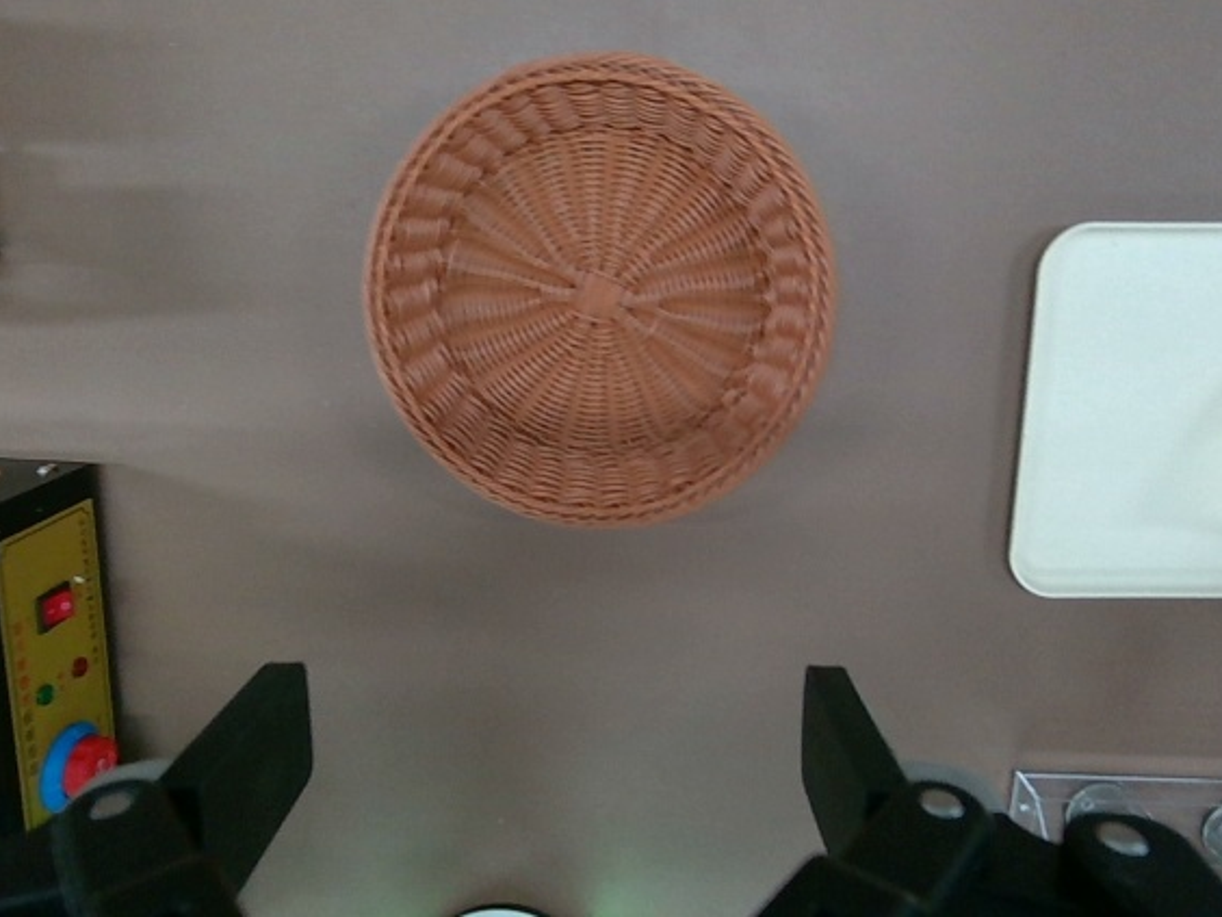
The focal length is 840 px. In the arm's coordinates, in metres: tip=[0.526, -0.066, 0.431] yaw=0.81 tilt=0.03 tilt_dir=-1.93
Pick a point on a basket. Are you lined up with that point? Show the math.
Basket: pixel (599, 276)
Spot straight below the gripper: (622, 375)
Offset right in the picture ≈ -0.015 m
Offset up in the picture ≈ 0.068 m
Picture right, in the arm's axes = (cos(yaw), sin(yaw)) = (cos(0.81), sin(0.81)) = (0.689, 0.724)
Picture up, in the arm's axes = (-sin(yaw), cos(yaw)) = (-0.724, 0.689)
Move = offset right · picture right + offset up · picture up = -0.015 · (0.689, 0.724) + 0.068 · (-0.724, 0.689) = (-0.060, 0.036) m
New position = tip + move = (0.526, -0.066) + (-0.060, 0.036) = (0.466, -0.030) m
Length of the move = √((-0.060)² + 0.036²) = 0.070 m
Lined up (within 0.02 m)? 0.070 ≥ 0.02, so no
